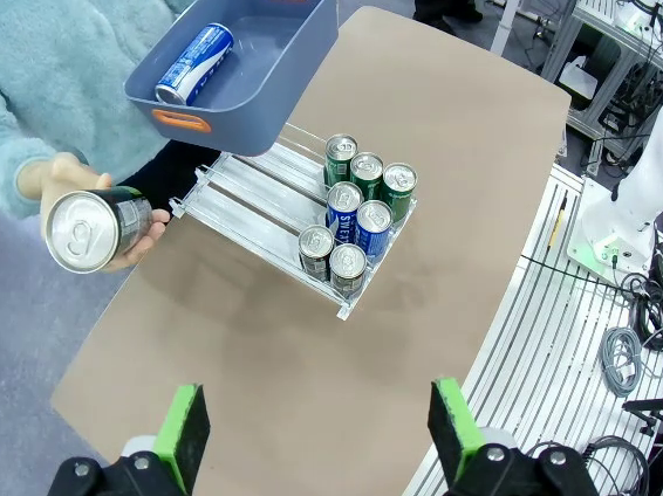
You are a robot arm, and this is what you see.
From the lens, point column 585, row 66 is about 1785 mm away.
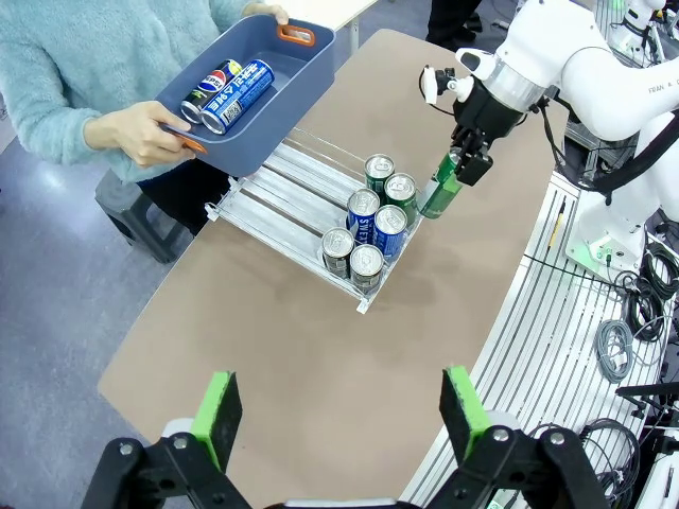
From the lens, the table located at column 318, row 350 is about 663 mm away.
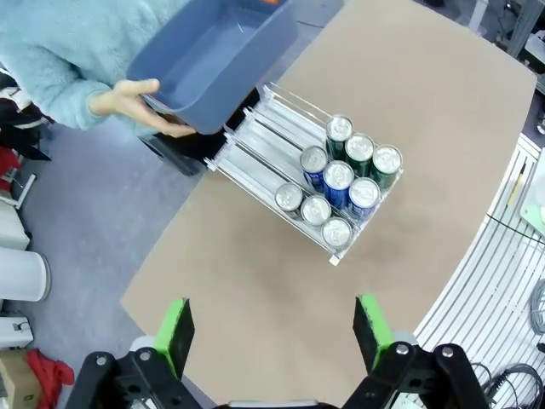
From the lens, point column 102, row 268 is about 1802 mm away.
